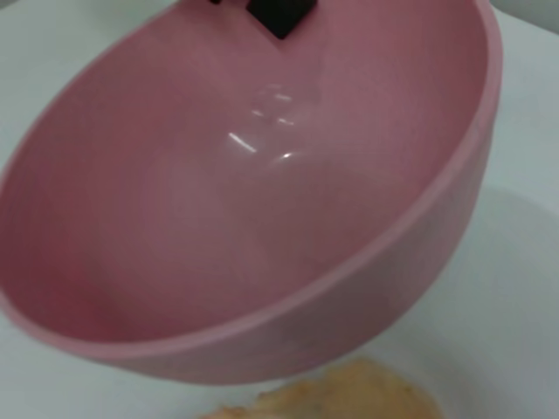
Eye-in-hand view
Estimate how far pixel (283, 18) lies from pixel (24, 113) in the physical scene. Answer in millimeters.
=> 275
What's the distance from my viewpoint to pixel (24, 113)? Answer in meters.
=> 0.425
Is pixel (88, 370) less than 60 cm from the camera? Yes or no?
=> yes
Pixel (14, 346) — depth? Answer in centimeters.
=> 28.3
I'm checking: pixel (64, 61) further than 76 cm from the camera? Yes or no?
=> no
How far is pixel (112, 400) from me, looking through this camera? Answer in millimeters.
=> 252
